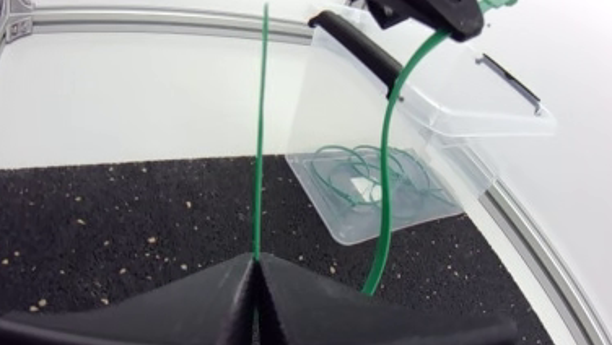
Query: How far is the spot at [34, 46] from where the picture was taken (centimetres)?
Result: 43.4 centimetres
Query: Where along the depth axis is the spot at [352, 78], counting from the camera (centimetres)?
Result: 29.4 centimetres
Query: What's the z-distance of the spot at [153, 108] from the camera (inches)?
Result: 16.8 inches
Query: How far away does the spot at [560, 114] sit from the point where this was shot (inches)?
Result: 17.9 inches
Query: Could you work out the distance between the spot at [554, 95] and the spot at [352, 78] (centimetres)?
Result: 38.0 centimetres
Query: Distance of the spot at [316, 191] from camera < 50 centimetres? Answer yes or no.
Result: yes
